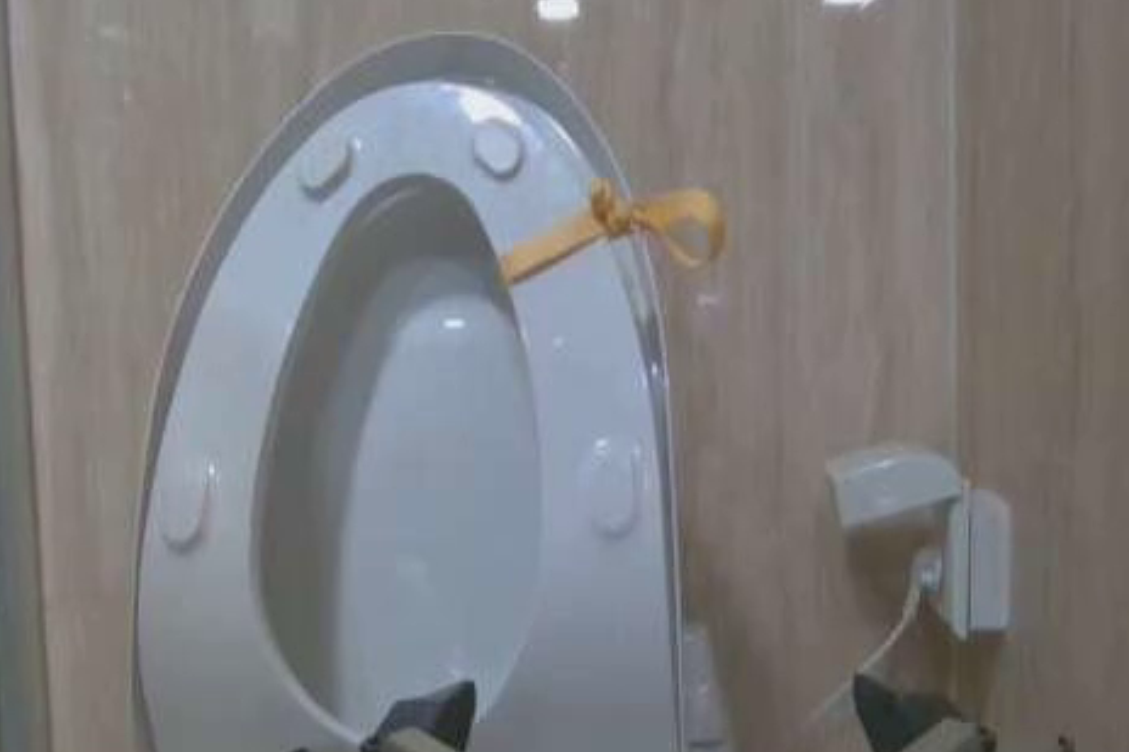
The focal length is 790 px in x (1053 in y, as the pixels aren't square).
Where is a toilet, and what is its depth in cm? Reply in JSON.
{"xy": [412, 468], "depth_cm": 60.6}
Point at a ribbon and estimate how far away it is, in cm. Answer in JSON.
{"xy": [611, 217], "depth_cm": 54.0}
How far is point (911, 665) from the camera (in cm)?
82.1
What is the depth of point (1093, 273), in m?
0.537
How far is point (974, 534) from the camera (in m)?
0.715
